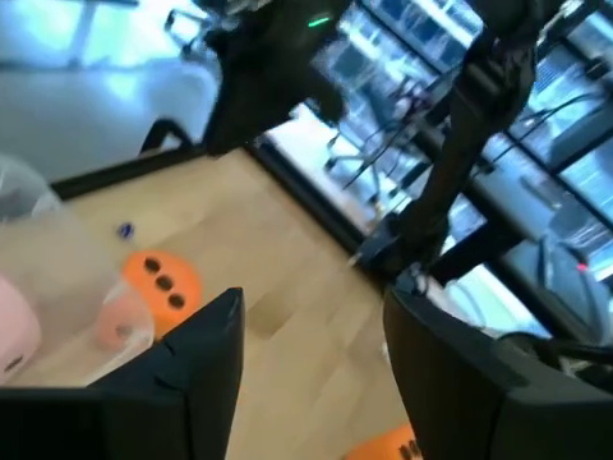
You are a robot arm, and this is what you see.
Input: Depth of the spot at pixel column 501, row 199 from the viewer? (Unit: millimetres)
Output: 1111 mm.
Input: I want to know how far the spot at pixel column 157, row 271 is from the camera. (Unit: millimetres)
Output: 392 mm.
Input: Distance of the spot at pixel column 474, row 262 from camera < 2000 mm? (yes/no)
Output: Yes.
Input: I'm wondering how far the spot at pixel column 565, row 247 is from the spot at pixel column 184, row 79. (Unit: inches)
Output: 96.9 in.
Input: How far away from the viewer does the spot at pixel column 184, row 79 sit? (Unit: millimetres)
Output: 2827 mm.
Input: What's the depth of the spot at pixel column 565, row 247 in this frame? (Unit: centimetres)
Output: 145.2 cm.
